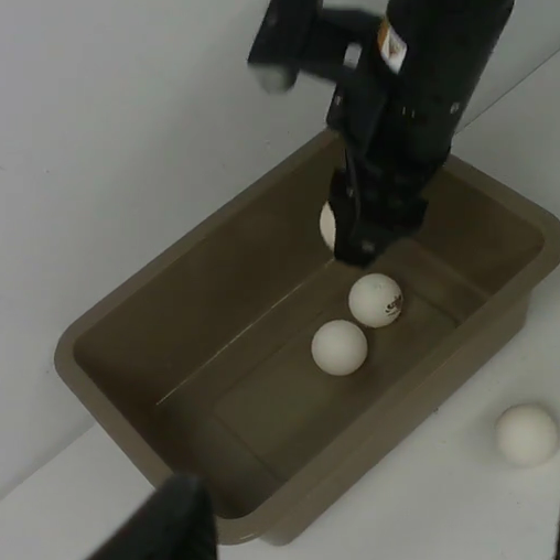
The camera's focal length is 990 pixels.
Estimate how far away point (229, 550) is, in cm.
65.4
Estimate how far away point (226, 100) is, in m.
0.685
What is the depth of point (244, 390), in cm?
73.1
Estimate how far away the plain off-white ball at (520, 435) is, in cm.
61.3
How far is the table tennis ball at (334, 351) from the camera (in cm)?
70.2
